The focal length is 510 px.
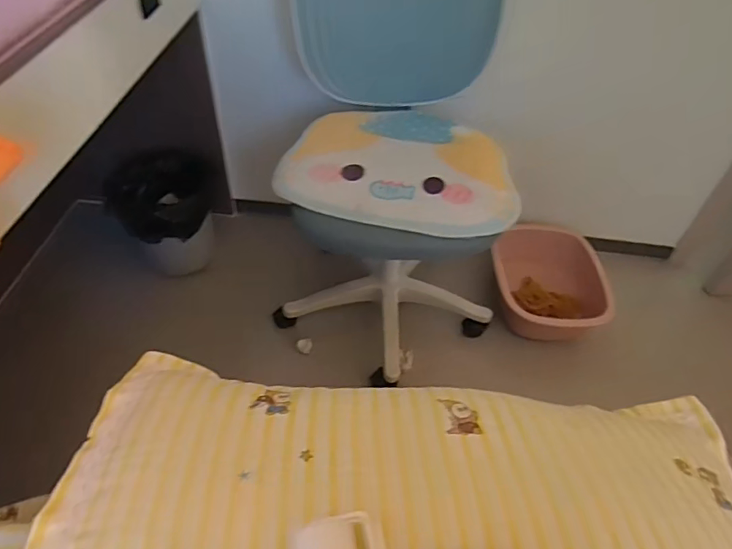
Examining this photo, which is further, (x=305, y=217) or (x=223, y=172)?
(x=223, y=172)

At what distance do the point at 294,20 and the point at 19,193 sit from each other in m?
0.615

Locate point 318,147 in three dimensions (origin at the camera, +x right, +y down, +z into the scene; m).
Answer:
(-0.096, -0.254, 1.028)

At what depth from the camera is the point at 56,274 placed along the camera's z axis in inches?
47.55

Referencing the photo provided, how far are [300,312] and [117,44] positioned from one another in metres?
0.683

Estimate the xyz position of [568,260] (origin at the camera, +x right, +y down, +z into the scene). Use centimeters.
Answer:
(56.0, -3.9, 141.6)

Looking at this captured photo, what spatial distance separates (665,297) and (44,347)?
179.5cm

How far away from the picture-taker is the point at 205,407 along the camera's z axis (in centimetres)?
48.1

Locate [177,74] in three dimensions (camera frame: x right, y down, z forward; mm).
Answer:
(-463, -494, 1262)

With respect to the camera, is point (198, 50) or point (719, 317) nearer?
point (198, 50)

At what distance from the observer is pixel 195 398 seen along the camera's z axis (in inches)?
19.39

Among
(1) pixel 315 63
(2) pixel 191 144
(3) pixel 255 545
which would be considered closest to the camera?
(3) pixel 255 545

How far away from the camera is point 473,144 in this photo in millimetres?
1022

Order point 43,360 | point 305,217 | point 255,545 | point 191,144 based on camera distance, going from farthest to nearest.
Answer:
point 191,144 > point 43,360 > point 305,217 > point 255,545

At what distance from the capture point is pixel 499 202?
37.43 inches

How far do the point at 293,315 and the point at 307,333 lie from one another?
0.072 meters

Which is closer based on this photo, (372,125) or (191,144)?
(372,125)

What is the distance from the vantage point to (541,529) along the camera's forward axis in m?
0.386

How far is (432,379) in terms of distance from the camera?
134.3 cm

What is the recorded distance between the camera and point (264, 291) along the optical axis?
1.561m

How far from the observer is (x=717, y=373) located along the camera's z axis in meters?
1.606

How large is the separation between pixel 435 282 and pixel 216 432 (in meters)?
0.999

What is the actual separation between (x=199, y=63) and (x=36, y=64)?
2.215 feet
